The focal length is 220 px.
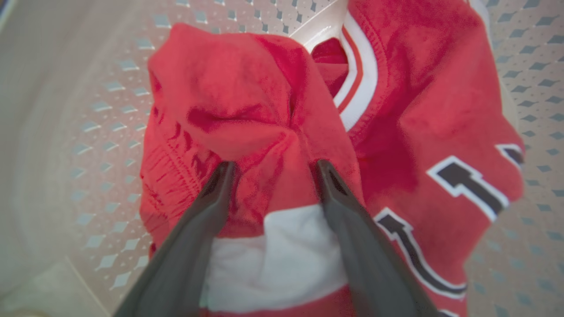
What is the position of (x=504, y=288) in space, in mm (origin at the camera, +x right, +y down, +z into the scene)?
(121, 74, 108)

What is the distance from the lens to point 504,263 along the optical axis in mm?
115

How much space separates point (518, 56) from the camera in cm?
11.9

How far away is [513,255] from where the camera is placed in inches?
4.52

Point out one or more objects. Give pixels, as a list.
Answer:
- jersey [441, 132]

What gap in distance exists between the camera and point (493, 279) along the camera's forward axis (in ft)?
0.374

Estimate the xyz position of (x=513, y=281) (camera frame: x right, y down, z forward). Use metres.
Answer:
(0.125, 0.070, 0.107)

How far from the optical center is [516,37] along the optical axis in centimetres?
11.4

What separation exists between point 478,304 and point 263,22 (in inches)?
7.87

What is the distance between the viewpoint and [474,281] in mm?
118

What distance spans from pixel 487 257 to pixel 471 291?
0.024 metres

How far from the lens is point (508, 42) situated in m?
0.119

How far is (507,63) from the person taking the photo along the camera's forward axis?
0.418 ft

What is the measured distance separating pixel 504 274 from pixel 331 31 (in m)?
0.182
